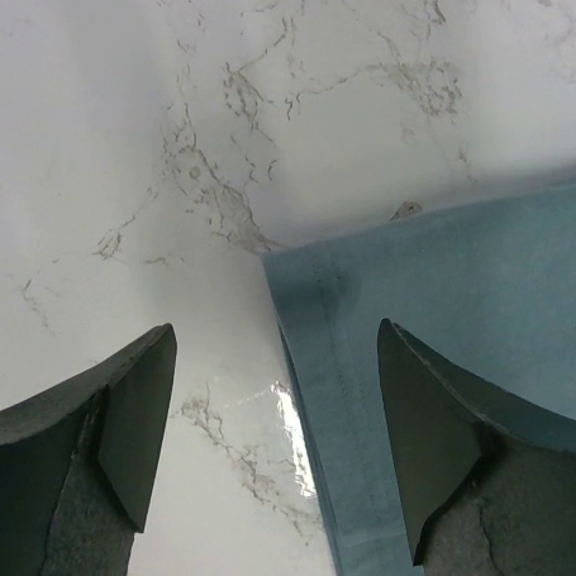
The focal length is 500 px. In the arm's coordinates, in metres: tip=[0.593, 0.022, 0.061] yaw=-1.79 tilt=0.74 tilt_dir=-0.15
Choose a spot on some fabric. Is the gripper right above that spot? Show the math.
Fabric: pixel (543, 291)
Going straight down, the gripper lands at: (280, 313)
Gap right in the image: about 0.097 m
Gap up in the image: about 0.006 m
Image right, in the arm's axes = (cos(yaw), sin(yaw)) = (cos(-1.79), sin(-1.79)) = (-0.217, -0.976)
Image up, in the arm's axes = (-sin(yaw), cos(yaw)) = (0.976, -0.217)
Move = gap right * image right + gap up * image up = 0.097 * (-0.217, -0.976) + 0.006 * (0.976, -0.217) = (-0.015, -0.096) m
Goal = tip + move = (0.593, 0.022) + (-0.015, -0.096) = (0.578, -0.074) m
Length of the move = sqrt((-0.015)^2 + (-0.096)^2) = 0.097 m
Lined up (within 0.02 m)? 0.097 >= 0.02, so no
